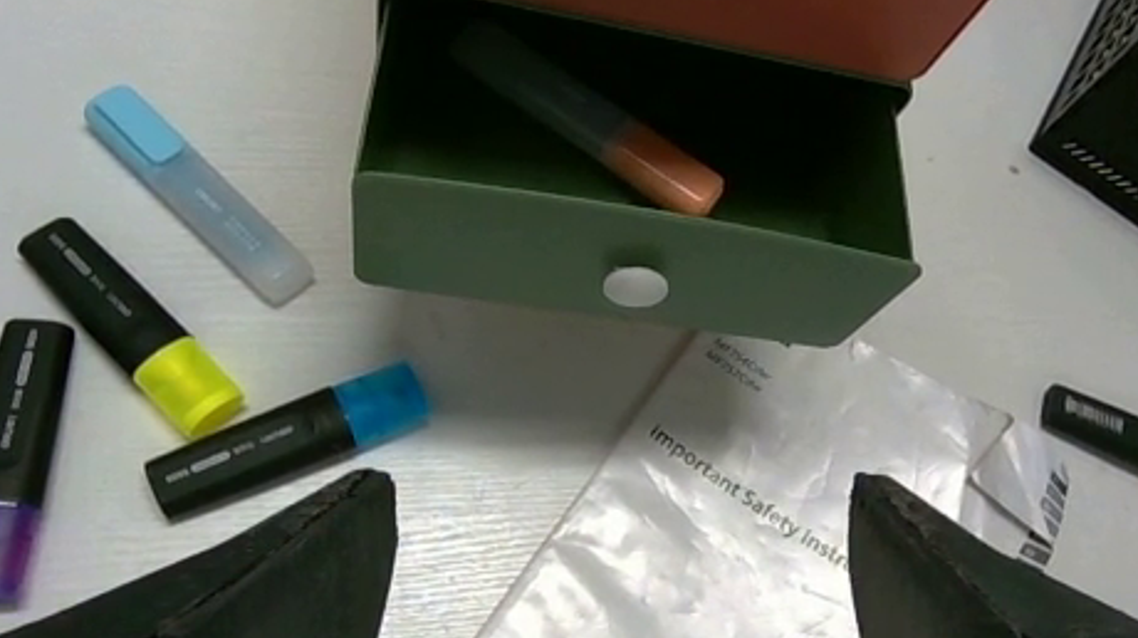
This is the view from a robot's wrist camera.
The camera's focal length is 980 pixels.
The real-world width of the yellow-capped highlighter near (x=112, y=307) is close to 2.6 cm.
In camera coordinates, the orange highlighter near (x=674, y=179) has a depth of 36.2 cm.
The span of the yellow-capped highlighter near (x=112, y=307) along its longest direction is 10.7 cm.
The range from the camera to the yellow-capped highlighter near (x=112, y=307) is 37.0 cm.
